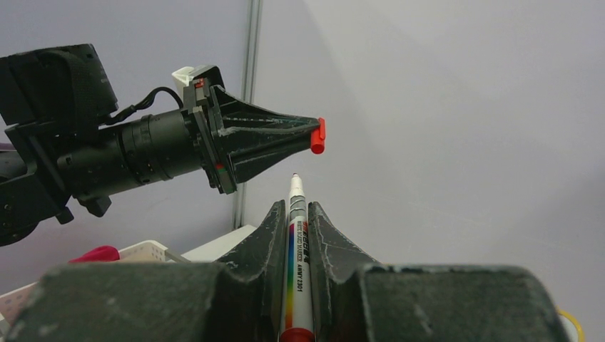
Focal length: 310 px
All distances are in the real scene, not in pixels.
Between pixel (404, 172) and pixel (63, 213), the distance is 69 centimetres.
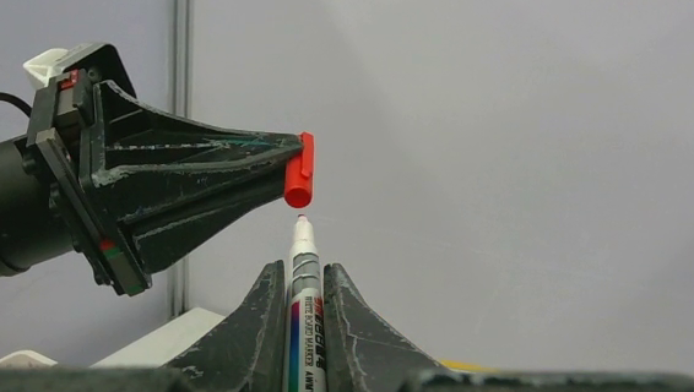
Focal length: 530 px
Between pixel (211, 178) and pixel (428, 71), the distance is 62 centimetres.
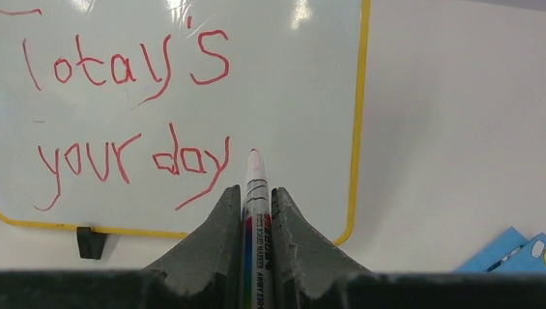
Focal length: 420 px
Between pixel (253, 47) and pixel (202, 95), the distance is 6 centimetres.
